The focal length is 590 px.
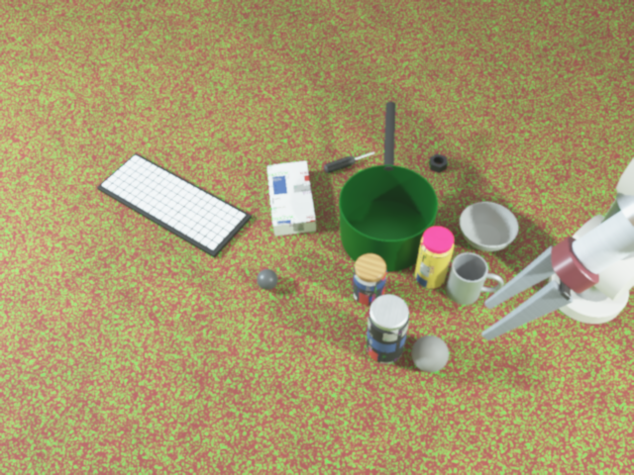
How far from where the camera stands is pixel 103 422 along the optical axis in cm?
106.9

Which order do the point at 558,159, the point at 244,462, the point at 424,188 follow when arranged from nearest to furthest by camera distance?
the point at 244,462 → the point at 424,188 → the point at 558,159

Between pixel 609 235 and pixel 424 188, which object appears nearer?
pixel 609 235

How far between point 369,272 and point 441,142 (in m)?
0.490

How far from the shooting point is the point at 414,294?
1199 millimetres

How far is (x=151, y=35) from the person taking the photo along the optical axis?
1.745m

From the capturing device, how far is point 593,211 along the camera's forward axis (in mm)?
1305

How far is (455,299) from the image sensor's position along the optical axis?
117.7 cm

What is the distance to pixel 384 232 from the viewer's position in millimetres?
1288

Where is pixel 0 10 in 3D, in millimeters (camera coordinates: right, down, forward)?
(-989, -710, 1850)

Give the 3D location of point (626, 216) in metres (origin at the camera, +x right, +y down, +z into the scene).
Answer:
(0.334, -0.023, 0.639)

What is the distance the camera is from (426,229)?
3.780 feet

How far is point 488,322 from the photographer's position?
1.157 m

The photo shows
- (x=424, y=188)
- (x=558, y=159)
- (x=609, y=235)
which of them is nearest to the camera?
(x=609, y=235)

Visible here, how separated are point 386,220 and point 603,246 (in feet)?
2.159

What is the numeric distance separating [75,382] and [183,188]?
0.484m

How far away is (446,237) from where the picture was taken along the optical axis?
1.109m

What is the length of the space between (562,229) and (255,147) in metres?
0.734

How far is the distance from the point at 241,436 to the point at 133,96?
0.979m

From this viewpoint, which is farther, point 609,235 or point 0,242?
point 0,242

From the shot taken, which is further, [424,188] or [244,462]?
[424,188]

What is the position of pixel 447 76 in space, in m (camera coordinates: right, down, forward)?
(0.349, -0.431, 1.587)

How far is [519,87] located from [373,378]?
35.53 inches
